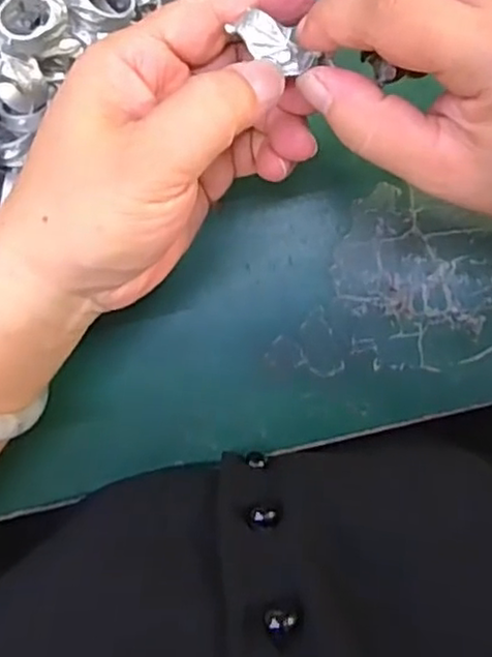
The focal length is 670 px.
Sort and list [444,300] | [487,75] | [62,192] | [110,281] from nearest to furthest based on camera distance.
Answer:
[487,75]
[62,192]
[110,281]
[444,300]

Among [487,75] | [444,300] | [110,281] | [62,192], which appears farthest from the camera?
[444,300]

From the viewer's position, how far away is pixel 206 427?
1.014 feet

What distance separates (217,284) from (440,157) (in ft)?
0.43

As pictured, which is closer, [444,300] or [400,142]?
[400,142]

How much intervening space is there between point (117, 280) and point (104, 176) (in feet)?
0.13

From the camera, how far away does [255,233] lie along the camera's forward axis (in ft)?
0.99

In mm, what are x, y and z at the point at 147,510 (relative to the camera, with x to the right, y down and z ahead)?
(-33, 61, 259)

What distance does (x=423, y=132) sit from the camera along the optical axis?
0.20 metres

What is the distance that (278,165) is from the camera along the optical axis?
0.750ft

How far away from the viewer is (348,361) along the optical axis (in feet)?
0.99

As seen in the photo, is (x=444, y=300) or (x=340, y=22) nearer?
(x=340, y=22)

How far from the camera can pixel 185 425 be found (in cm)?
31.0

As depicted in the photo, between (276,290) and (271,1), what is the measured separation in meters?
0.13

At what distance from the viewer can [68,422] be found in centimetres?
30.8

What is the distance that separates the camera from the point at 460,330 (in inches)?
11.67

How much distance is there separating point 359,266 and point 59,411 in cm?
14.2

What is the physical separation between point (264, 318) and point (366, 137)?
0.12 m

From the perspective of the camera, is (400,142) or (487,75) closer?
(487,75)

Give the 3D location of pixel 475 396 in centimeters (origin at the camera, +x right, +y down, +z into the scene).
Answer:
(10.2, 2.9, 30.1)

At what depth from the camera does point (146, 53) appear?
204 mm

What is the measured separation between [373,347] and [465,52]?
15.4 cm

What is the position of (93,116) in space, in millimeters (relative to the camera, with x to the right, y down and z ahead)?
(-46, -64, 200)
